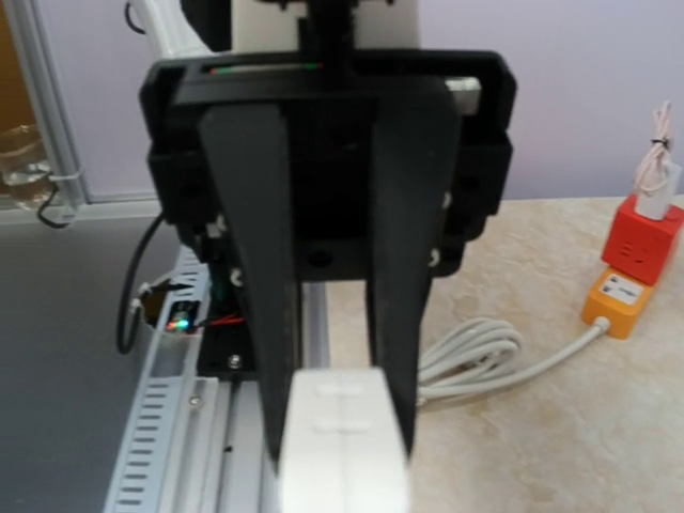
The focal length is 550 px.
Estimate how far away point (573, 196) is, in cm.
71.2
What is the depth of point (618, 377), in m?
0.427
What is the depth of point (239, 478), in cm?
37.0
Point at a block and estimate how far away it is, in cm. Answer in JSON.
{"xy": [343, 438], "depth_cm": 7.2}
